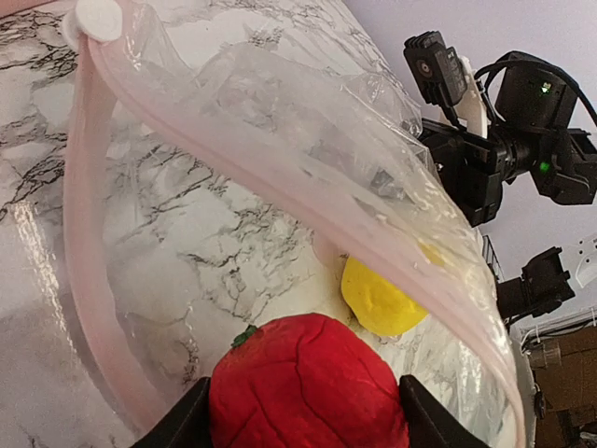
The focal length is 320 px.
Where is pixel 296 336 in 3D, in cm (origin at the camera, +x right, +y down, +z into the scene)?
(-0.2, 2.9, 8.3)

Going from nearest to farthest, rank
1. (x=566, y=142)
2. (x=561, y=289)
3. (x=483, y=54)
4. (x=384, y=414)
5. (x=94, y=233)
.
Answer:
(x=384, y=414), (x=94, y=233), (x=566, y=142), (x=561, y=289), (x=483, y=54)

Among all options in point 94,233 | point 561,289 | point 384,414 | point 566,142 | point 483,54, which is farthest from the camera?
point 483,54

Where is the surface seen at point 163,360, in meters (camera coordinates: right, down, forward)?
(-0.058, 0.054, 0.114)

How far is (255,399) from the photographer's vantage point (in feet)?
0.231

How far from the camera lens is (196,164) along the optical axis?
0.533ft

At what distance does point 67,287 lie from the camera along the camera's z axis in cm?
9.7

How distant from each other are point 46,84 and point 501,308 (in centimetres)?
58.4

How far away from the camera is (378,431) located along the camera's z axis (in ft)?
0.222

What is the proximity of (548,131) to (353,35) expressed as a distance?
40.0cm

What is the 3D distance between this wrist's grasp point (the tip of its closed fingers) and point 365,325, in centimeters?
10.4

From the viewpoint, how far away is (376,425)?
69 mm

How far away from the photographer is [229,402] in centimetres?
7.2

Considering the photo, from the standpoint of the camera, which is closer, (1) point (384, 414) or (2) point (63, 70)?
(1) point (384, 414)

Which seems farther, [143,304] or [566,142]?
[566,142]

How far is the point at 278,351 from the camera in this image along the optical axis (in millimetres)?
79

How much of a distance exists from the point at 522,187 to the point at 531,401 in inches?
21.26

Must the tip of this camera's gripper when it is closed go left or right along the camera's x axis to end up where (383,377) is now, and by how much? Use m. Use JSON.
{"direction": "right", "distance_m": 0.022}

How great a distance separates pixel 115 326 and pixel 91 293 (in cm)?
1.6

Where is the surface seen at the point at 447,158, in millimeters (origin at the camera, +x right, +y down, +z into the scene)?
(107, -54, 215)

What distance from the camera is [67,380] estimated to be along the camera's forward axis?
84 mm

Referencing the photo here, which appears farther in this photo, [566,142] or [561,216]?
[561,216]

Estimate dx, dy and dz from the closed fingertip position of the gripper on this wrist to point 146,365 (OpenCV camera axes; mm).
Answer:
(-65, 2, 16)

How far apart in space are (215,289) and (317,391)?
0.089 meters

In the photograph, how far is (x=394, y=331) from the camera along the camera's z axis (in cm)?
18.4

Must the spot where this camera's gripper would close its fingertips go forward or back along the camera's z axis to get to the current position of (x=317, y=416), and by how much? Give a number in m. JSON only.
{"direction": "back", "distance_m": 0.026}

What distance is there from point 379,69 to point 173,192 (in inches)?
19.20
